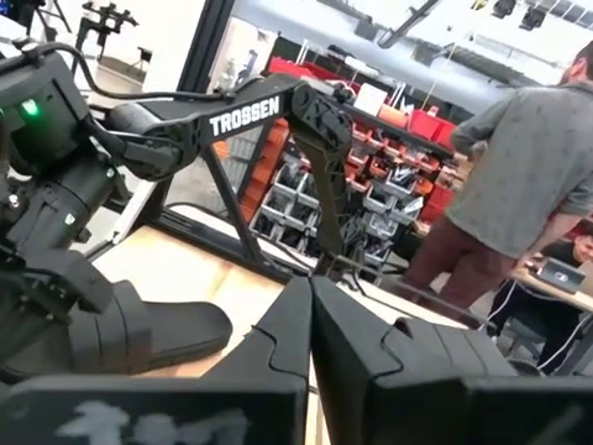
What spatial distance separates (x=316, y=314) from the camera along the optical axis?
3.42 inches

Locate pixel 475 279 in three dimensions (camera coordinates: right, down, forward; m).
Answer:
(0.781, 0.254, 1.815)

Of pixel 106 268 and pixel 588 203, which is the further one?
pixel 588 203

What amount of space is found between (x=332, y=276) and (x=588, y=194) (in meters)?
1.385

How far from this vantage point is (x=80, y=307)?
27.0cm

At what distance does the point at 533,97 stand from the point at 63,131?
1798mm

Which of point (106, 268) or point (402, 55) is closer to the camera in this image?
point (106, 268)

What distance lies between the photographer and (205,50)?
627 mm

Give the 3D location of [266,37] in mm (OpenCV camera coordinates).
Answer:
(-344, -2058, 4456)

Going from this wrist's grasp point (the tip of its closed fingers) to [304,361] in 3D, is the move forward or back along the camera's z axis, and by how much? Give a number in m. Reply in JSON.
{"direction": "back", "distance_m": 0.047}

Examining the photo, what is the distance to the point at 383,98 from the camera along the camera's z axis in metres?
2.144

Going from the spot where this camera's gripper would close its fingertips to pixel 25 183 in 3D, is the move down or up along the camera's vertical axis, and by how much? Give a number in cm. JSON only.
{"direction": "up", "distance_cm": 4.8}

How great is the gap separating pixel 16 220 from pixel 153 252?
0.371 meters

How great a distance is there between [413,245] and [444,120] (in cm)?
74.5

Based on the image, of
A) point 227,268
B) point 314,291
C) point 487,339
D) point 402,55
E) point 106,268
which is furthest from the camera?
point 402,55

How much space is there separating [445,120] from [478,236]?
0.699m

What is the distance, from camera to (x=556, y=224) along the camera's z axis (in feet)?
5.573

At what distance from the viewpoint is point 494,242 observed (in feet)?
5.644

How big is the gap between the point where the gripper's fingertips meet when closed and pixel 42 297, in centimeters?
22.0

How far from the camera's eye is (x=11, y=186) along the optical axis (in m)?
0.269

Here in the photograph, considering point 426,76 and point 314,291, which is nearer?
point 314,291

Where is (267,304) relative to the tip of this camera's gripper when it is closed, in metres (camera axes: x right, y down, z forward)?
(-0.051, 0.113, 0.533)

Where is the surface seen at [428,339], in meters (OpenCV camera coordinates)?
(0.097, 0.087, 0.303)

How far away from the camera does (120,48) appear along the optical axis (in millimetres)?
4122

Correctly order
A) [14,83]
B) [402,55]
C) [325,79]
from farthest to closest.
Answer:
[402,55]
[325,79]
[14,83]

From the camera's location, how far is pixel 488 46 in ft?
13.856

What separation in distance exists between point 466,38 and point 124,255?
4.594m
